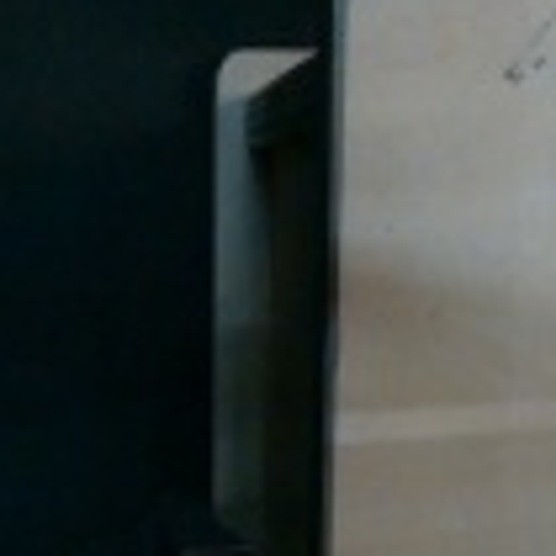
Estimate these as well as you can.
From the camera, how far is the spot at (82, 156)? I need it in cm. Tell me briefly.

The z-distance from the camera to the spot at (82, 156) is 22.6 cm.

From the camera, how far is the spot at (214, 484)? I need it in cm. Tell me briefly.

The z-distance from the camera to the spot at (214, 484) is 23.4 cm.

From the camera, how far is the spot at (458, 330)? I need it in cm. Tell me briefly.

The z-distance from the camera to the spot at (458, 330) is 12.1 cm.

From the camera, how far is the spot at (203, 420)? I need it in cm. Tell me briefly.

The z-distance from the camera to the spot at (203, 420) is 23.6 cm.

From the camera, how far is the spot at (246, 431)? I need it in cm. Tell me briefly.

The z-distance from the camera to the spot at (246, 431) is 23.3 cm.

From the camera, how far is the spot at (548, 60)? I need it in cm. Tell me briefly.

The z-distance from the camera to the spot at (548, 60) is 12.1 cm.

